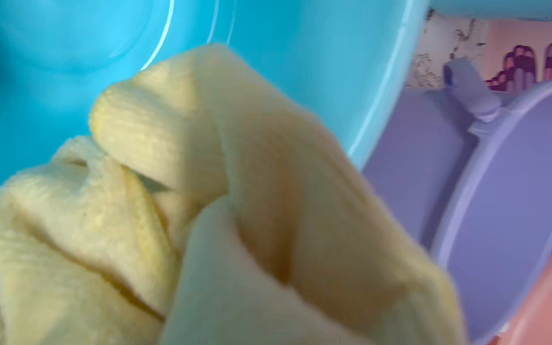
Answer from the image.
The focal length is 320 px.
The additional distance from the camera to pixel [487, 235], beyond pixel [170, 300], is 0.292 m.
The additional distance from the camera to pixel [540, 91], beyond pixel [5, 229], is 0.155 m.
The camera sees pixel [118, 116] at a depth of 0.075 m.
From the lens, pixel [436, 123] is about 0.251 m away.
